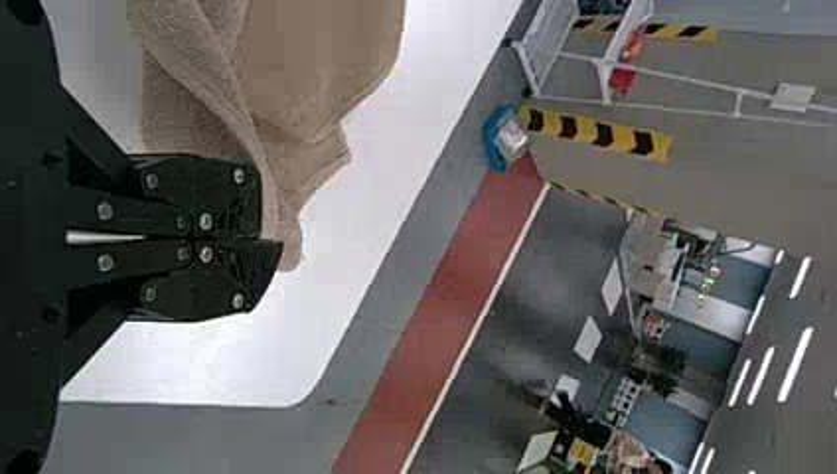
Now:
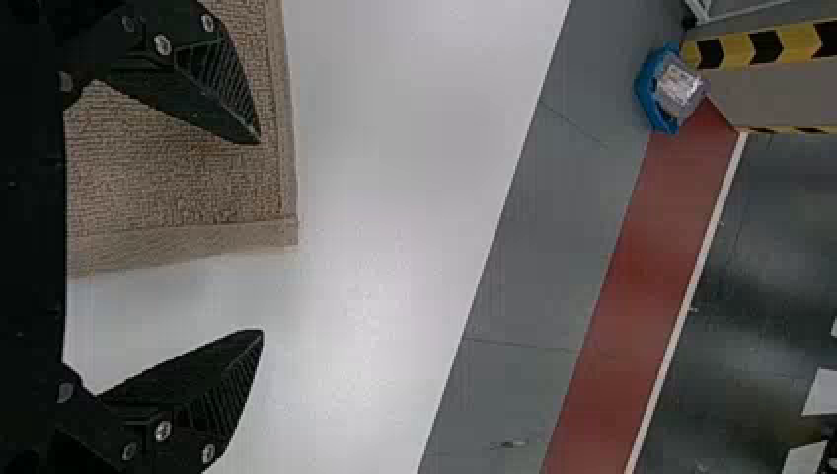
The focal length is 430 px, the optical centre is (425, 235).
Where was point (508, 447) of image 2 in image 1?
[332, 404]
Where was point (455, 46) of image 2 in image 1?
[426, 97]
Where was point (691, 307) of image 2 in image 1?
[488, 311]
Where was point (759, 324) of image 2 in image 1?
[530, 334]
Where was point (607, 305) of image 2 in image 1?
[429, 297]
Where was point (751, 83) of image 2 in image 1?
[556, 149]
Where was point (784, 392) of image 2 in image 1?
[535, 392]
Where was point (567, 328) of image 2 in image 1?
[396, 311]
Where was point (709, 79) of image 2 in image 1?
[532, 139]
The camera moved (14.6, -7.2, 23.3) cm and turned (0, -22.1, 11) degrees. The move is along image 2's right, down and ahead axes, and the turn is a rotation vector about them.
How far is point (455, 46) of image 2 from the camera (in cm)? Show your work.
Match in image 1: (426, 97)
Lens distortion: small
Corrected for the turn = (426, 97) rotated by (0, 22.1, -11) degrees = (570, 74)
Disparity in x = 570 - 455 = 115 px
Pixels from centre = 570 - 425 = 145 px
Depth = (focal length * move right - pixels from centre * move ahead) / disparity = (430 * 14.6 - 145 * 23.3) / 115 = (6278 - 3378.5) / 115 = 2899.5 / 115 = 25.2 cm
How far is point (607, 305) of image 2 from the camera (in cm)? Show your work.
Match in image 1: (429, 297)
Lens distortion: small
Corrected for the turn = (429, 297) rotated by (0, 22.1, -11) degrees = (617, 283)
Disparity in y = 283 - 305 = -22 px
Pixels from centre = 283 - 235 = 48 px
Depth = (focal length * move down - pixels from centre * move ahead) / disparity = (430 * (-7.2) - 48 * 23.3) / (-22) = (-3096 - 1118.4) / (-22) = -4214.4 / (-22) = 191.6 cm
